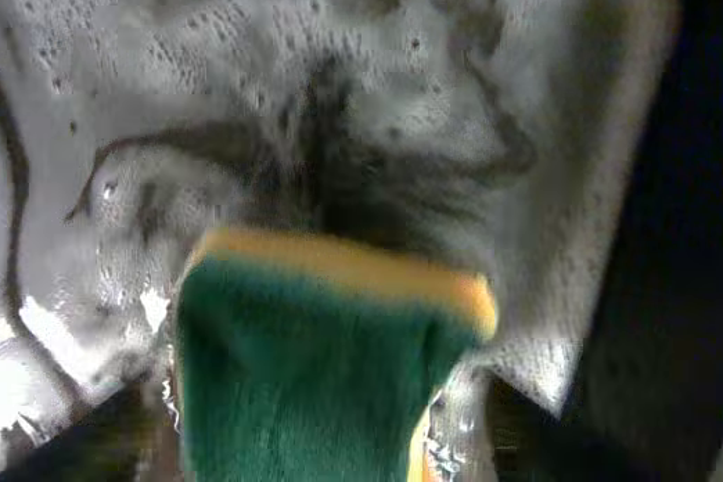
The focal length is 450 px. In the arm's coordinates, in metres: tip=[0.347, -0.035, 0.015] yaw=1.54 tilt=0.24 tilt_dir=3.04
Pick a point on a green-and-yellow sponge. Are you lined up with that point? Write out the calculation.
Green-and-yellow sponge: pixel (317, 358)
Going straight down, the gripper lands at: (314, 392)
Error right in the image ~ 0.001 m
Error up in the image ~ 0.014 m
Image right, in the arm's axes = (cos(yaw), sin(yaw)) = (cos(1.54), sin(1.54)) = (0.031, 1.000)
Image up, in the arm's axes = (-sin(yaw), cos(yaw)) = (-1.000, 0.031)
Move = error right * image right + error up * image up = 0.001 * (0.031, 1.000) + 0.014 * (-1.000, 0.031) = (-0.014, 0.001) m
Goal = tip + move = (0.347, -0.035) + (-0.014, 0.001) = (0.333, -0.034) m
Distance to move = sqrt((-0.014)**2 + 0.001**2) = 0.014 m
Lined up (within 0.02 m)? 0.014 < 0.02, so yes
